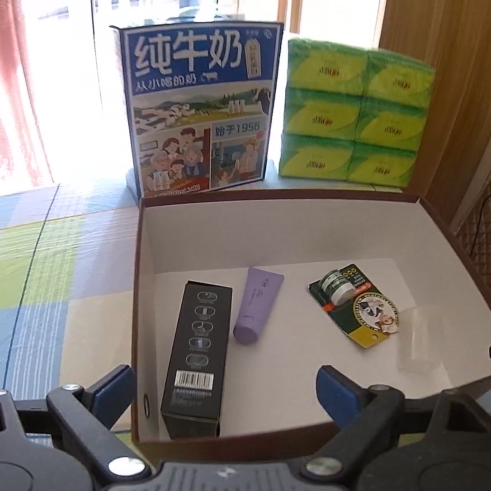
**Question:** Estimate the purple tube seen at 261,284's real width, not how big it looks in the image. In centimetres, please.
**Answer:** 3.4 centimetres

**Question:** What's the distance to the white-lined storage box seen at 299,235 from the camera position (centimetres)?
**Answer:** 39.9 centimetres

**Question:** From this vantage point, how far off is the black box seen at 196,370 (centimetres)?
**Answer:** 25.3 centimetres

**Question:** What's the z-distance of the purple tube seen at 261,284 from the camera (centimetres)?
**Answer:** 40.1 centimetres

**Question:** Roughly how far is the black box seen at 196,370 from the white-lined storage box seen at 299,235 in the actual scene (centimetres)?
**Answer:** 22.3 centimetres

